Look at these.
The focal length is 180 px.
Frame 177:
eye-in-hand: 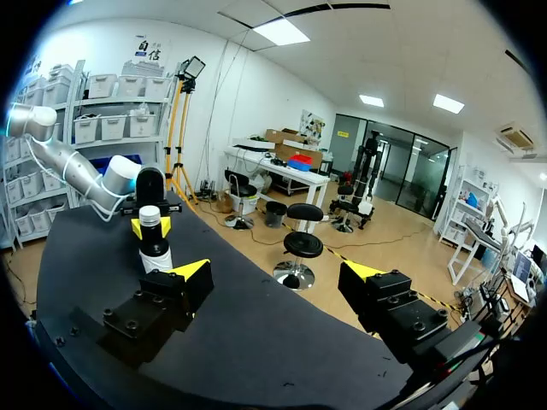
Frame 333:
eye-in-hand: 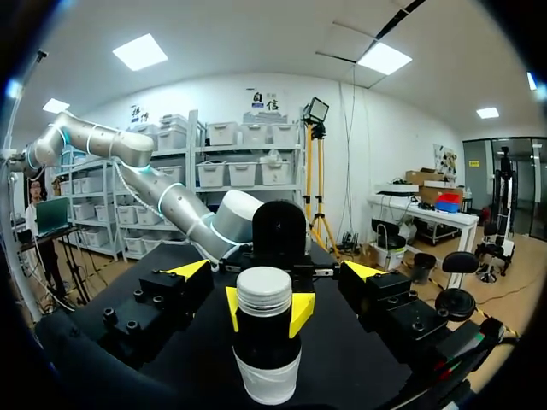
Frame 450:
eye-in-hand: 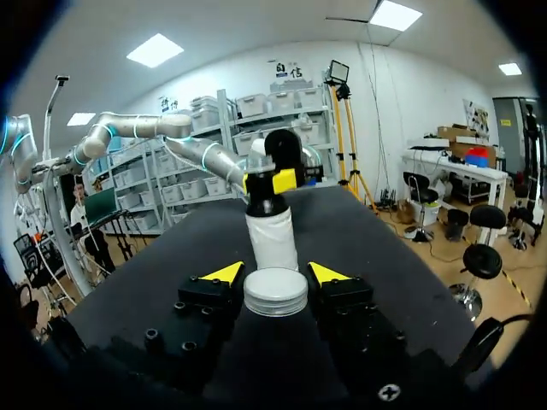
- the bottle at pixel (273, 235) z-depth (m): 0.24
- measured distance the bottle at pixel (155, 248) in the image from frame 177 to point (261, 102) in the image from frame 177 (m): 3.22
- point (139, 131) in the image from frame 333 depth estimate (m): 1.55
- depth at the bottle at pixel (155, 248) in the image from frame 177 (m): 0.25
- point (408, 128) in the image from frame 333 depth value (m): 2.41
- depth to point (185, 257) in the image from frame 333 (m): 0.55
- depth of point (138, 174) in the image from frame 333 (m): 0.39
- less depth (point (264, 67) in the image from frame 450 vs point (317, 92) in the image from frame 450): point (317, 92) in the image from frame 450
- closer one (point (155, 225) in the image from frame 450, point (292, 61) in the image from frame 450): point (292, 61) in the image from frame 450
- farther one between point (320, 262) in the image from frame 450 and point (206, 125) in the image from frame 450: point (206, 125) in the image from frame 450
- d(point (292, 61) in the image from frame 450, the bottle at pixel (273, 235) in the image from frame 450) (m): 2.65
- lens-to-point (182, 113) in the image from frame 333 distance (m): 2.03
